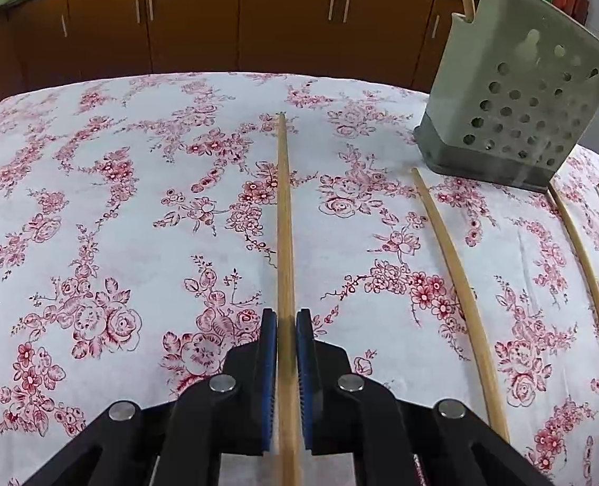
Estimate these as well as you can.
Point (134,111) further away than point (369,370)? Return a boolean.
true

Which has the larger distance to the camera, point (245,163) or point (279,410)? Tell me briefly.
I think point (245,163).

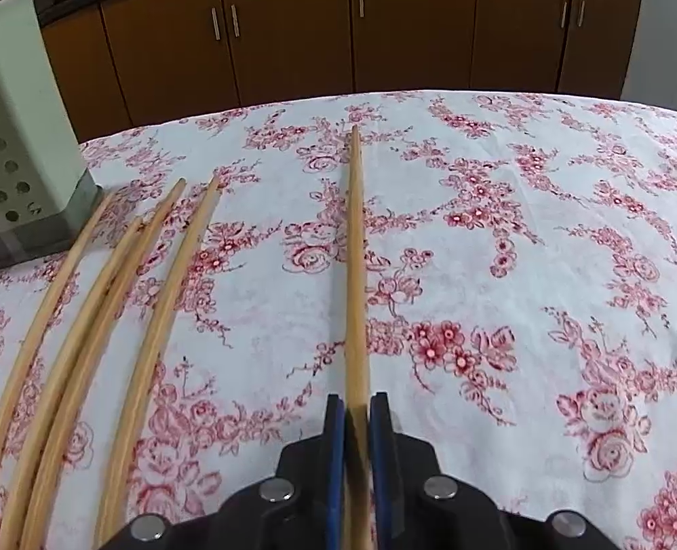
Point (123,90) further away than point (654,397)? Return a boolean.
true

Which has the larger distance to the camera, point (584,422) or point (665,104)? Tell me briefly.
I think point (665,104).

